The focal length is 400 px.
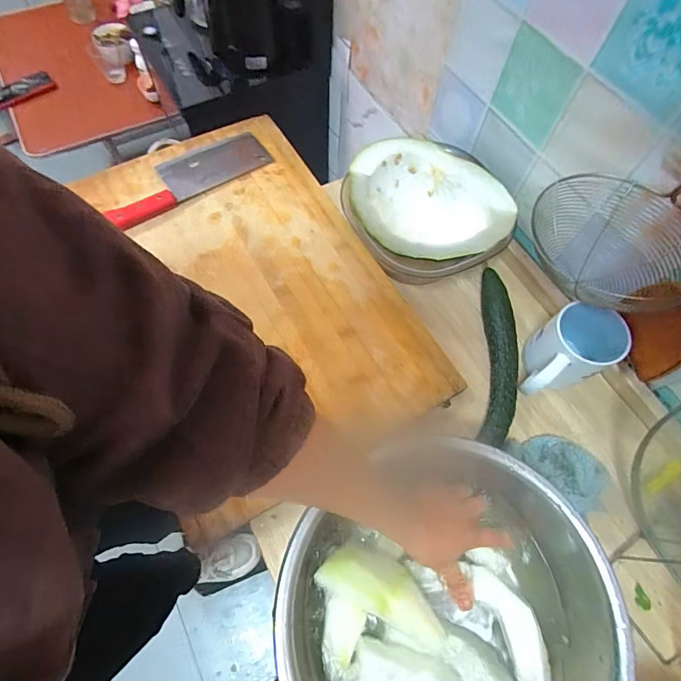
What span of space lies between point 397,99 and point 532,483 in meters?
0.655

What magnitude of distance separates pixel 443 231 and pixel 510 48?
8.64 inches

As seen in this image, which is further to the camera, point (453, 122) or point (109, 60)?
point (109, 60)

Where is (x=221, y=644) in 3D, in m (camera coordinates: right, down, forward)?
(-0.294, 0.751, 0.985)

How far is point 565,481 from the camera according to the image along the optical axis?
43.8 centimetres

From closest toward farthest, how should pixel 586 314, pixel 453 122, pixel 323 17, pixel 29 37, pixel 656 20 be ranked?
1. pixel 656 20
2. pixel 586 314
3. pixel 453 122
4. pixel 323 17
5. pixel 29 37

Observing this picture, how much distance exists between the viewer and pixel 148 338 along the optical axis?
15.7cm

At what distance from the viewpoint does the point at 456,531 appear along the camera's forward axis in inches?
14.82

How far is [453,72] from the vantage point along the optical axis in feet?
1.830

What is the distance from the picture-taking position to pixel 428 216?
0.569 metres

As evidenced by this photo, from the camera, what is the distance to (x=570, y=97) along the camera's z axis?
0.428 m

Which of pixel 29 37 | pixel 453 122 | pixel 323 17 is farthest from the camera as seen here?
pixel 29 37

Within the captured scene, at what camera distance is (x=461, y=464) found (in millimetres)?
424

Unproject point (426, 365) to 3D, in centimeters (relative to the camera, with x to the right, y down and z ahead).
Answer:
(11.1, 3.2, 51.2)

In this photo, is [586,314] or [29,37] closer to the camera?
[586,314]

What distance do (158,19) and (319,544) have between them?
102.9 cm

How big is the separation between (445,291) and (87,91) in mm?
1273

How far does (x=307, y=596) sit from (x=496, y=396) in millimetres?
302

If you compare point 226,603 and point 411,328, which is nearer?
point 411,328

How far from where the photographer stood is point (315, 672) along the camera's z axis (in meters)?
0.351

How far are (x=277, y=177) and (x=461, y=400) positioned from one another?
42.9 centimetres

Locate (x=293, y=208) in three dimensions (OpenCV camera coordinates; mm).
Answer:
(-71, -199, 599)

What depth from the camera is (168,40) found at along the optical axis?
829 millimetres
